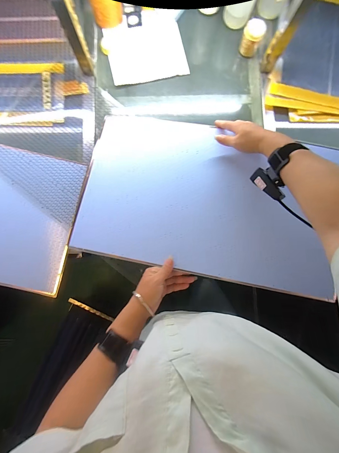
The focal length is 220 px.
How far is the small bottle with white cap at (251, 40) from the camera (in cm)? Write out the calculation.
Endpoints: (260, 18), (242, 56)
Actual size ≈ 11.4 cm
Apparent size = √((260 - 242)² + (56 - 18)²) = 42 px
Distance = focal length · actual size / apparent size = 220 · 11.4 / 42 = 59.7 cm
